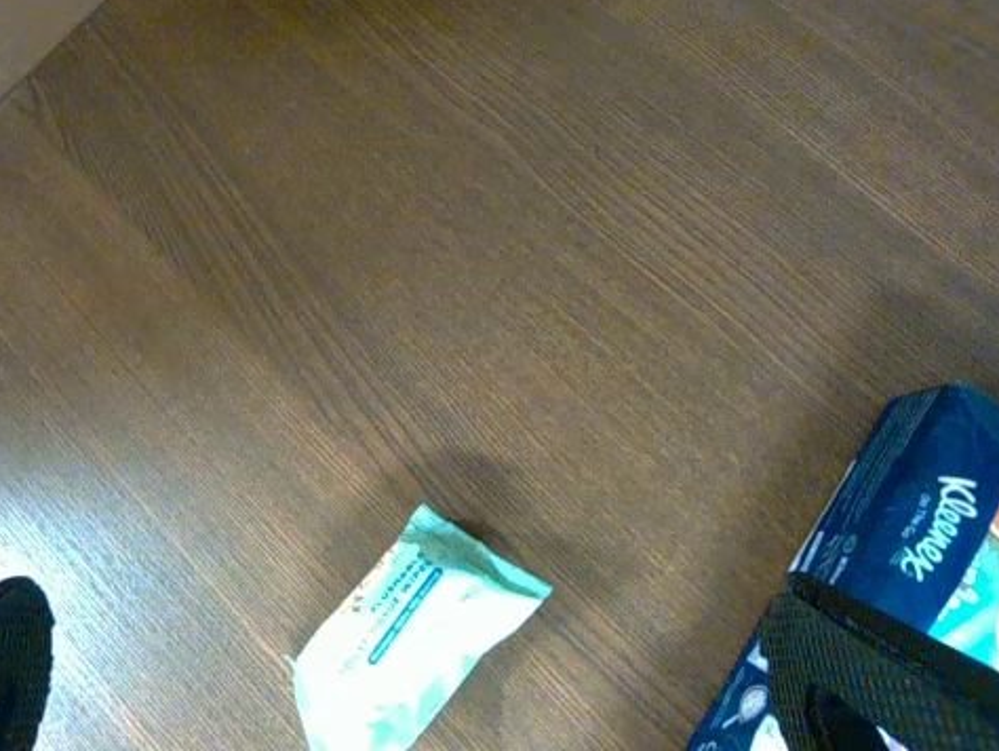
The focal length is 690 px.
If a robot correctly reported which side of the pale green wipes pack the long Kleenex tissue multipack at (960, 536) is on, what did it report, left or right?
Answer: right
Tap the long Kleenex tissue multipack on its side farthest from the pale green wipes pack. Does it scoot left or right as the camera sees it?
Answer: left
